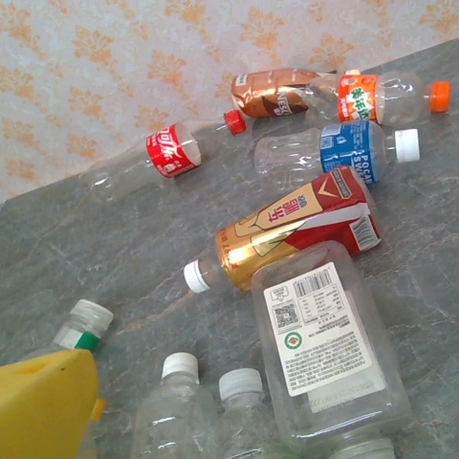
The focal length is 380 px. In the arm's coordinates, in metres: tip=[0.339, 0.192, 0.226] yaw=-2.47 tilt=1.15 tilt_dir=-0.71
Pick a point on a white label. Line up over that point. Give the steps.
White label: at (322, 348)
Spot straight below the gripper: (408, 457)
Error right in the image: about -0.038 m
Error up in the image: about 0.062 m
Image right, in the arm's axes = (cos(yaw), sin(yaw)) = (cos(-2.47), sin(-2.47)) = (-0.783, -0.622)
Image up, in the arm's axes = (-sin(yaw), cos(yaw)) = (0.622, -0.783)
Move = error right * image right + error up * image up = -0.038 * (-0.783, -0.622) + 0.062 * (0.622, -0.783) = (0.068, -0.025) m
New position = tip + move = (0.339, 0.192) + (0.068, -0.025) = (0.407, 0.167) m
Distance to move = sqrt(0.068^2 + (-0.025)^2) = 0.072 m
Lined up before moving (within 0.02 m)? 0.072 >= 0.02, so no
